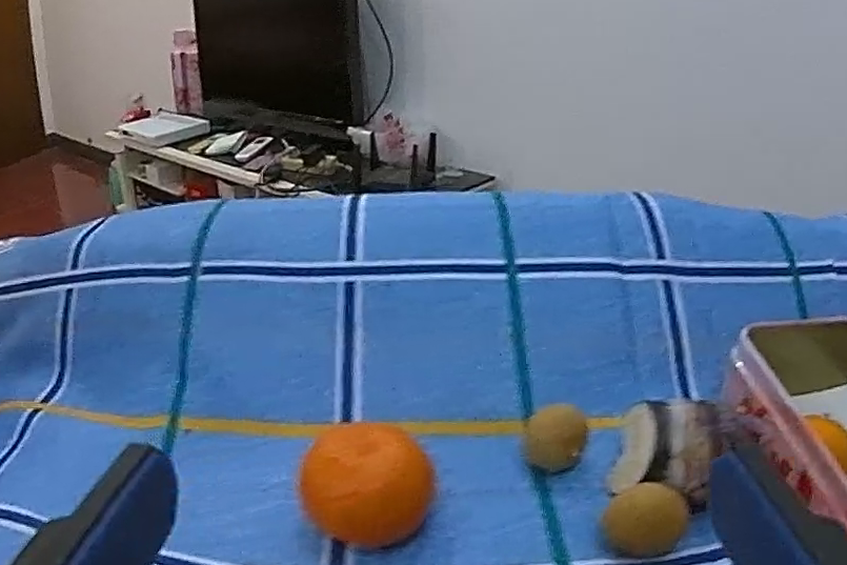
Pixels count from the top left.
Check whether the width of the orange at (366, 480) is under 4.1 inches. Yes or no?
Yes
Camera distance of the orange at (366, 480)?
20 centimetres
